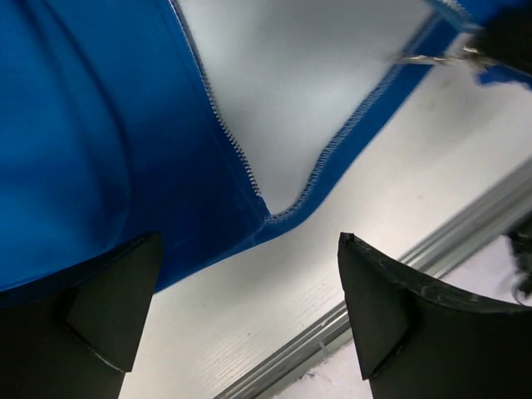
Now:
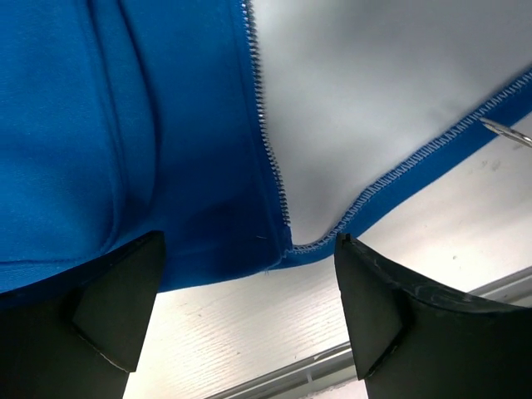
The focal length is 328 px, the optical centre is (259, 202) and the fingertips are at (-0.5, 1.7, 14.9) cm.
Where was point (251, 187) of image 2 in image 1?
[219, 165]
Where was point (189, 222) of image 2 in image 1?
[173, 211]
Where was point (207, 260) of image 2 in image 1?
[196, 244]
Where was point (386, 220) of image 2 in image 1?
[349, 174]
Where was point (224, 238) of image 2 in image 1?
[207, 219]
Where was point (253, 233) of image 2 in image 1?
[231, 208]
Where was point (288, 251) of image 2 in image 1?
[268, 221]
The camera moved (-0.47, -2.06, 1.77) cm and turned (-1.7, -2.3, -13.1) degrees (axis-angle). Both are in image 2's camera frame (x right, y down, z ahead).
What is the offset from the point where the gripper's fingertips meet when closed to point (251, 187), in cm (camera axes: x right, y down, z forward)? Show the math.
In image 1: (219, 165)
Lens distortion: small
Corrected for the turn = (219, 165) rotated by (1.7, 2.3, 13.1) degrees = (243, 149)
Parallax in y = 149 - 187 = -38 px
Pixels from centre = 149 - 202 = -53 px
Depth = (focal length · move down - pixels from centre · move ahead) / parallax = (328 · (-2.06) - (-53) · 1.77) / (-38) = (-675.68 - (-93.81)) / (-38) = -581.87 / (-38) = 15.3 cm
Right of the camera = (x - centre x) · depth / focal length = (251 - 259) · 15.3 / 328 = -0.4 cm
Down from the camera = (y - centre y) · depth / focal length = (187 - 202) · 15.3 / 328 = -0.7 cm
From the fingertips = (right, down, depth) - fingertips = (-0.4, -0.7, 15.3) - (-0.5, 1.7, 14.9) = (0.1, -2.4, 0.4) cm
Between the fingers? no
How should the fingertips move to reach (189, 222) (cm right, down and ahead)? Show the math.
In image 1: (173, 211)
Lens distortion: small
Corrected for the turn = (173, 211) rotated by (1.7, 2.3, 13.1) degrees = (188, 183)
Parallax in y = 183 - 222 = -39 px
Pixels from centre = 183 - 202 = -19 px
Depth = (focal length · move down - pixels from centre · move ahead) / parallax = (328 · (-2.06) - (-19) · 1.77) / (-39) = (-675.68 - (-33.63)) / (-39) = -642.05 / (-39) = 16.5 cm
Right of the camera = (x - centre x) · depth / focal length = (189 - 259) · 16.5 / 328 = -3.5 cm
Down from the camera = (y - centre y) · depth / focal length = (222 - 202) · 16.5 / 328 = 1.0 cm
From the fingertips = (right, down, depth) - fingertips = (-3.5, 1.0, 16.5) - (-0.5, 1.7, 14.9) = (-3.0, -0.7, 1.6) cm
Between the fingers? maybe
